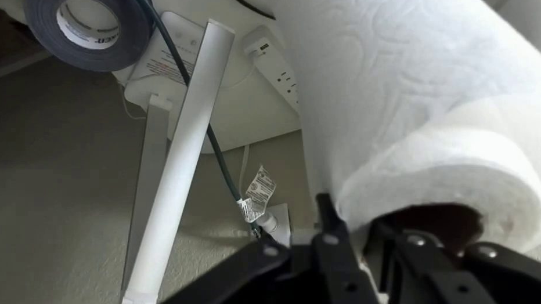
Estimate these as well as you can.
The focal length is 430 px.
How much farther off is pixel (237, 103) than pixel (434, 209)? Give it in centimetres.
58.5

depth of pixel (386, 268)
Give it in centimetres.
13.3

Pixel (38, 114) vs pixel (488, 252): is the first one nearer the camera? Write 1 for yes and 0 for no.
0

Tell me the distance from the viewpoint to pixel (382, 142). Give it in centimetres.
12.3

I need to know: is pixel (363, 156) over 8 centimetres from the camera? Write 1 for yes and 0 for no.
1

